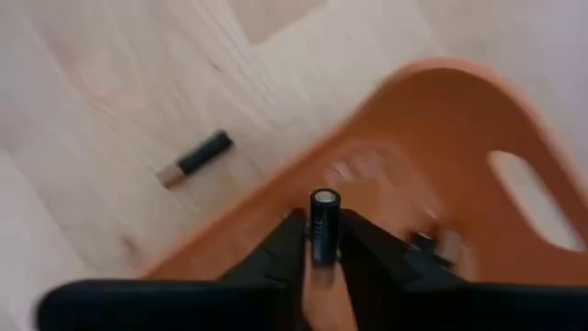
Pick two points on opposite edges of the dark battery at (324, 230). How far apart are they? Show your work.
Actual size ≈ 2.5 cm
Edges: (323, 267), (326, 189)
Size in pixels = √((326 - 323)² + (267 - 189)²) = 78 px
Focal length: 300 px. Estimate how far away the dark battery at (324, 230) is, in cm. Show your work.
Depth = focal length · actual size / size in pixels = 300 · 2.5 / 78 = 9.6 cm
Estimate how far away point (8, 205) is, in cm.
15.5
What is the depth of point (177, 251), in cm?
16.3
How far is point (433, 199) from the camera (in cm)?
16.4
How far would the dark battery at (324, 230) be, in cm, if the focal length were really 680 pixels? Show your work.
Depth = focal length · actual size / size in pixels = 680 · 2.5 / 78 = 21.8 cm
